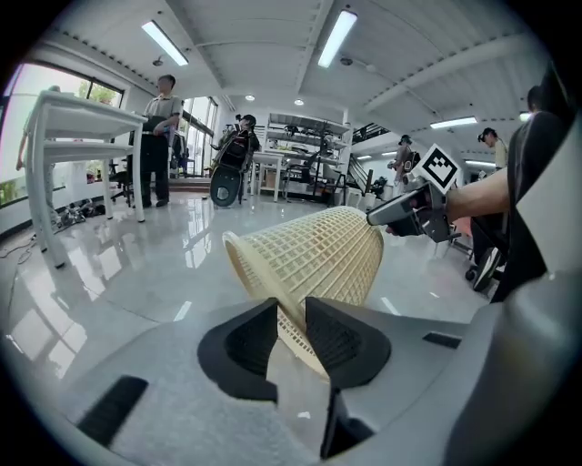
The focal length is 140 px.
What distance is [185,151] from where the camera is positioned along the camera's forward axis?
3.536 m

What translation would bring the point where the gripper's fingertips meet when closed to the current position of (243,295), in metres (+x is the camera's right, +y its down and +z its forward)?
(-0.151, 0.143, 0.272)

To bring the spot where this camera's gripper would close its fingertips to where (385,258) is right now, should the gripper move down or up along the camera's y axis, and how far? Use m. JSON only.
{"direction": "down", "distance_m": 0.116}

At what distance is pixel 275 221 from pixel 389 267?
897 millimetres

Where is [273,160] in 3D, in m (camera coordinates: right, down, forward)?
(-0.286, -1.158, 2.125)

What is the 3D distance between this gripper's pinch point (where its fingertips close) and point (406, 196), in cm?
23.4

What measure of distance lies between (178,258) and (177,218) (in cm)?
66.1

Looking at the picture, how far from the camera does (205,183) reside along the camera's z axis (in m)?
2.869

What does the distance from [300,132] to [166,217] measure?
114.89 inches

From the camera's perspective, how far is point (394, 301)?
0.400 m

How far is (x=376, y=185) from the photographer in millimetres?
5806

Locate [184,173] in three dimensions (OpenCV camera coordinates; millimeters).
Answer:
(-3960, -2134, 4166)

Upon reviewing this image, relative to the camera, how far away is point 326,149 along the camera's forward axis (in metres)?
2.727

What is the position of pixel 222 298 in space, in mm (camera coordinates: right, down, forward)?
(-200, 198, 357)

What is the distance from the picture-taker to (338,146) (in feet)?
9.608

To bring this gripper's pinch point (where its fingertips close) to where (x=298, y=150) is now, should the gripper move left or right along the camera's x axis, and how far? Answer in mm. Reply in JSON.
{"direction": "right", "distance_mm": 172}

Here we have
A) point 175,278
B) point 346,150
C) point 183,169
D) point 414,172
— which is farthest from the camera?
point 183,169

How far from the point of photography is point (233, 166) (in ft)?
4.559

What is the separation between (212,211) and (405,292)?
156.0cm

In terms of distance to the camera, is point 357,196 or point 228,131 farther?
point 357,196

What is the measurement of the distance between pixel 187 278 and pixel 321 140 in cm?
309.7

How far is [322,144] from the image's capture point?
255.4 centimetres

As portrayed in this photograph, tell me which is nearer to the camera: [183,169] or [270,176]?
[270,176]

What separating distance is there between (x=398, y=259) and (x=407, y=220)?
2.318 feet

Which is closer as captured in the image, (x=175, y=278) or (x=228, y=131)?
(x=175, y=278)

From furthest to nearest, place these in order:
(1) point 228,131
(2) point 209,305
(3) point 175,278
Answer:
1. (1) point 228,131
2. (3) point 175,278
3. (2) point 209,305

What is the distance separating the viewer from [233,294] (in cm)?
37.8
